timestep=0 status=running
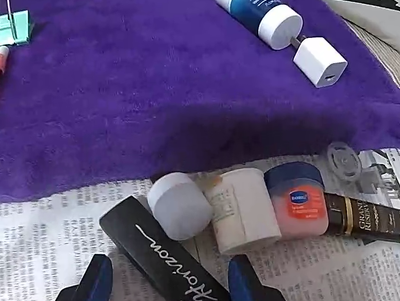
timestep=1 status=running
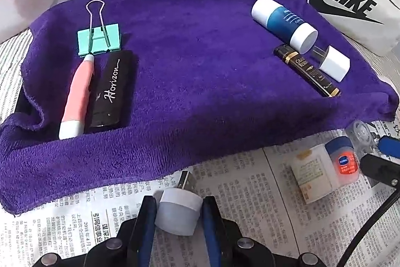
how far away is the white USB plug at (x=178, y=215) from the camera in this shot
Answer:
Approximately 10.8 cm.
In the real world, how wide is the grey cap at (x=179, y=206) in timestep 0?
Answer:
I'd put it at 2.3 cm.
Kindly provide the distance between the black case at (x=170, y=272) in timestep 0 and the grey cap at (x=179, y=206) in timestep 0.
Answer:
~2.7 cm
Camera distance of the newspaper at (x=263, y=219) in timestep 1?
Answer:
Looks like 12.4 cm.
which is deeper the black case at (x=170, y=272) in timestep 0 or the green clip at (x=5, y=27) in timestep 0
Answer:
The more distant is the green clip.
